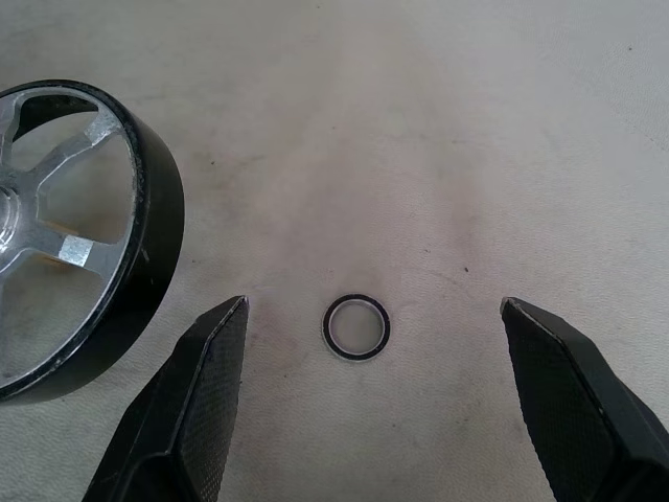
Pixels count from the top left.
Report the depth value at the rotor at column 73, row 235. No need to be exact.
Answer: Depth: 0.09 m.
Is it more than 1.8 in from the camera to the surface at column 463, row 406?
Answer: yes
